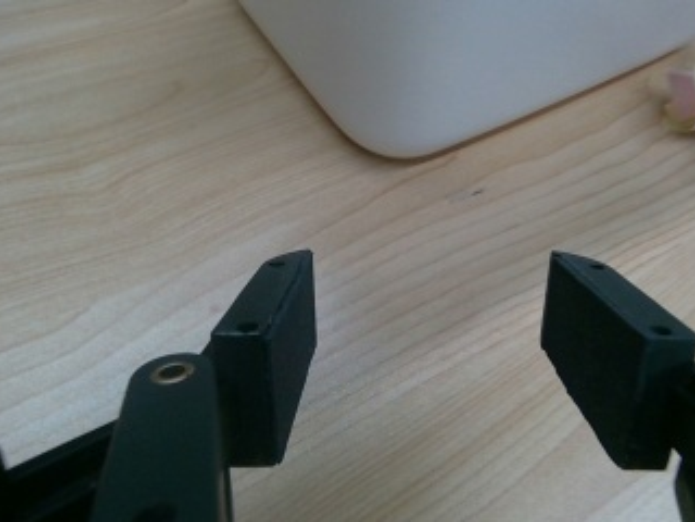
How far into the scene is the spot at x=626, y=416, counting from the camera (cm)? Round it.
It's about 7 cm away.

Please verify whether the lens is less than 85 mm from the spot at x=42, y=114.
no

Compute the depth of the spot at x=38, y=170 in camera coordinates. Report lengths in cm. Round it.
Its depth is about 19 cm.

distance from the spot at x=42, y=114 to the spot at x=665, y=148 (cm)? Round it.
Around 29 cm, point to point.

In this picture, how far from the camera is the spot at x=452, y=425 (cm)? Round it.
The camera is 15 cm from the spot at x=452, y=425.

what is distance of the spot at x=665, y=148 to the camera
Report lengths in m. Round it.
Estimated at 0.22 m.

